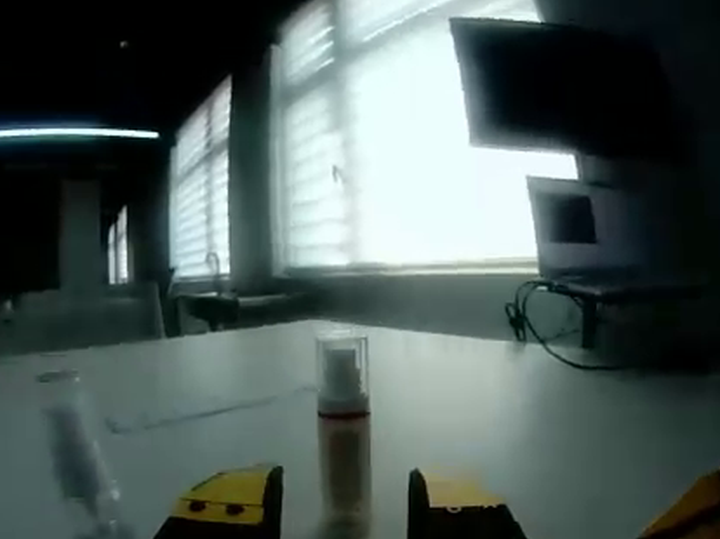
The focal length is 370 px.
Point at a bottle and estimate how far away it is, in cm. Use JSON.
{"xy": [343, 352], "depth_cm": 19.1}
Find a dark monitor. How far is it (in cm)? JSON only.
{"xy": [548, 87], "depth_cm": 62.4}
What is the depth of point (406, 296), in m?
1.516
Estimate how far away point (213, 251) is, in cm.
297.9
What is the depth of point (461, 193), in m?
1.275
